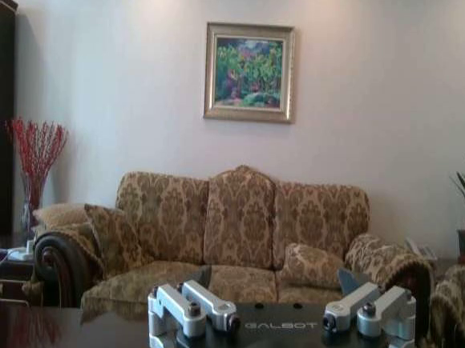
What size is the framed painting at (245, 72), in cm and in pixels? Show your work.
True span: about 76.9 cm
Endpoints: (206, 71), (292, 74)
Apparent span = sqrt((292 - 206)^2 + (74 - 71)^2) = 86 px
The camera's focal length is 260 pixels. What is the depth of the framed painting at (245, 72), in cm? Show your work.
Distance from the camera = focal length * true span / apparent span = 260 * 76.9 / 86 = 232.5 cm
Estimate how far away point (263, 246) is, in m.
2.00
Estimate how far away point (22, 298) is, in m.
1.54
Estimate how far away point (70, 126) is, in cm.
241.3
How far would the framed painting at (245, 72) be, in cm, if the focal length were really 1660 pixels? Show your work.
Distance from the camera = focal length * true span / apparent span = 1660 * 76.9 / 86 = 1484.3 cm
